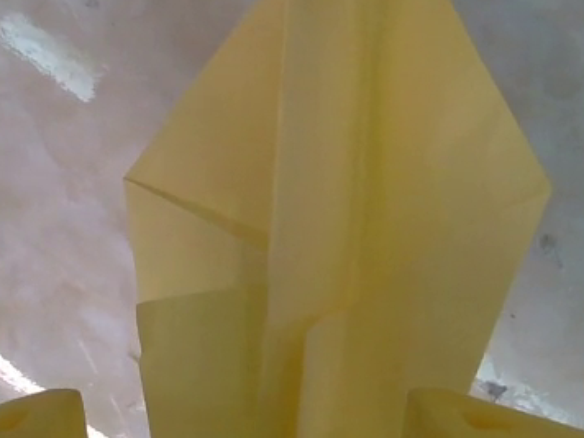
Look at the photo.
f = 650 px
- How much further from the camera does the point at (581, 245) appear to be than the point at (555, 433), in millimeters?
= 153
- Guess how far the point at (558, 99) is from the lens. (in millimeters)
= 229
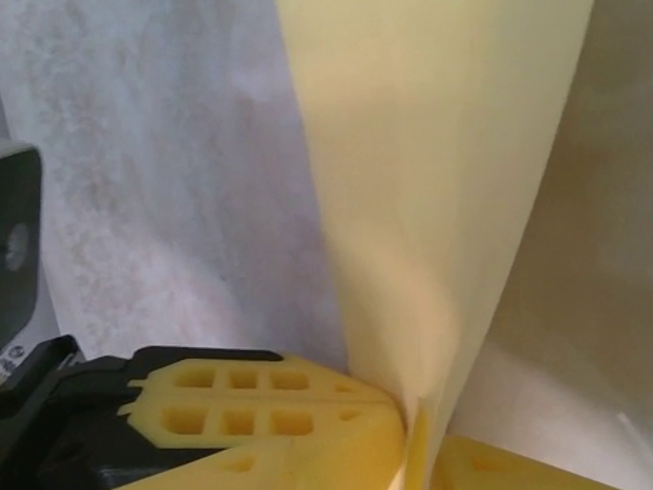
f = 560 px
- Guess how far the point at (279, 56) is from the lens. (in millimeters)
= 148
